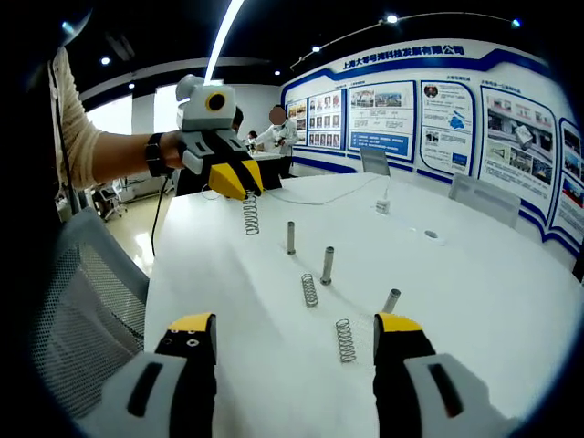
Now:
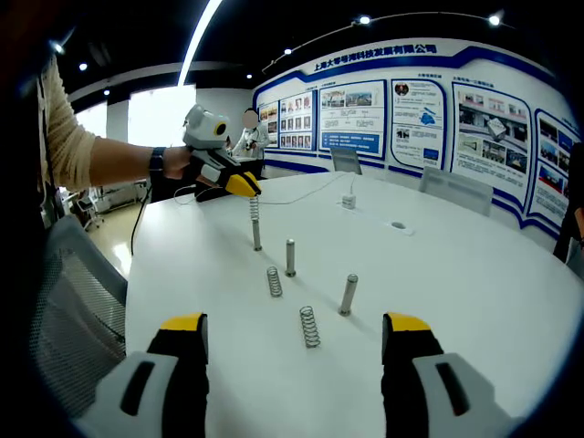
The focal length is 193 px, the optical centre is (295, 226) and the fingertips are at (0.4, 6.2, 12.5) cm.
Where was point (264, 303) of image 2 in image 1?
[297, 312]
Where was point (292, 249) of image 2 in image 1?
[330, 256]
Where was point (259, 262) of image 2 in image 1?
[292, 266]
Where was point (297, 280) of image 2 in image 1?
[333, 289]
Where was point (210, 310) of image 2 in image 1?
[230, 314]
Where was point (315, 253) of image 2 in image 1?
[350, 260]
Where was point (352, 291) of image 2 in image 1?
[393, 305]
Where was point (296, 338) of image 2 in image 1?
[330, 352]
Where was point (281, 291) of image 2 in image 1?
[316, 300]
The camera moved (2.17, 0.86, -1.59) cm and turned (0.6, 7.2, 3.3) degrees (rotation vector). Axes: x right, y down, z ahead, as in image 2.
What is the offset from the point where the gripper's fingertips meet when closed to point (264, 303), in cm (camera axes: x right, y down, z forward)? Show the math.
In image 1: (297, 312)
Lens distortion: too large to triangulate
Depth by eye ~ 23.1 cm
Right of the camera ~ -4.1 cm
Down from the camera ~ 9.9 cm
Offset = (right, down, depth) - fingertips = (-4.1, 9.9, 23.1) - (0.4, 6.2, 12.5) = (-4.5, 3.7, 10.6) cm
Is that point where the fingertips would close? no
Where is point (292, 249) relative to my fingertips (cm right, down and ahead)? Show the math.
In image 1: (330, 256)
Lens distortion: too large to triangulate
Depth by eye ~ 26.5 cm
Right of the camera ~ -0.5 cm
Down from the camera ~ 3.3 cm
Offset = (right, down, depth) - fingertips = (-0.5, 3.3, 26.5) - (0.4, 6.2, 12.5) = (-0.9, -2.9, 14.0) cm
Is that point where the fingertips would close? no
